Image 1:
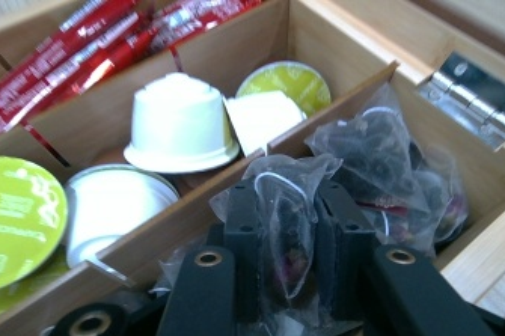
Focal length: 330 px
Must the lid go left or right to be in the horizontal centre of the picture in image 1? right
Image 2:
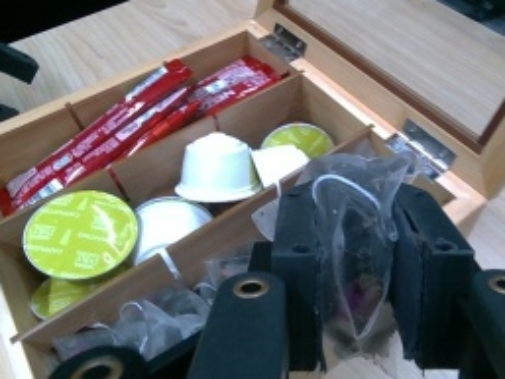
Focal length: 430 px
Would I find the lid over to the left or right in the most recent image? right
